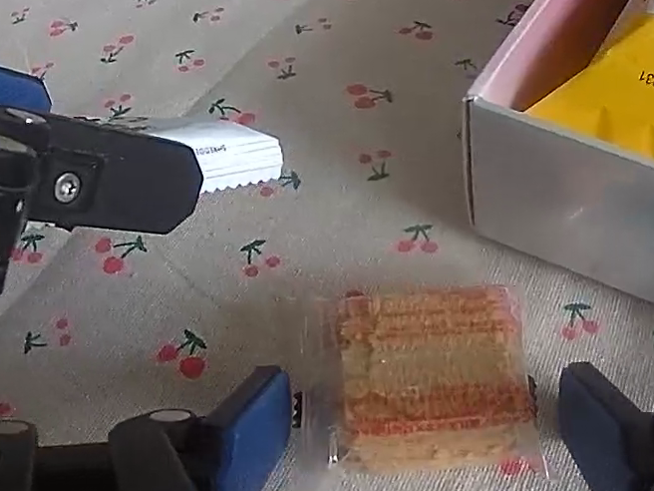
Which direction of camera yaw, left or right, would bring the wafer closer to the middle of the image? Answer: right
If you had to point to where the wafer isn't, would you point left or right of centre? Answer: left
